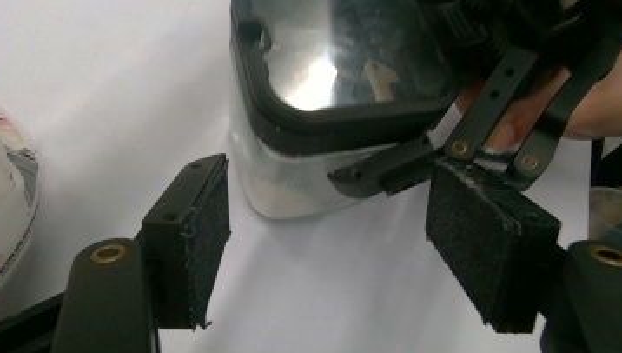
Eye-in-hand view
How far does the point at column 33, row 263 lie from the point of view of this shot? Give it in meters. Roughly 0.150 meters from the viewpoint.
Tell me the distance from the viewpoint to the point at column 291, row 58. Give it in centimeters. Somewhere near 13.1 centimeters.
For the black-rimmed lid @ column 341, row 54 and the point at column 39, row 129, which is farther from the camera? The point at column 39, row 129 lies farther out.
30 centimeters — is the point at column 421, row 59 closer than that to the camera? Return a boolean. true
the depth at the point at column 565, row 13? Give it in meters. Roughly 0.140 meters from the viewpoint.
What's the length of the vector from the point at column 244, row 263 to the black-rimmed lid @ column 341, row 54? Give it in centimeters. Best guess: 10.5 centimeters.
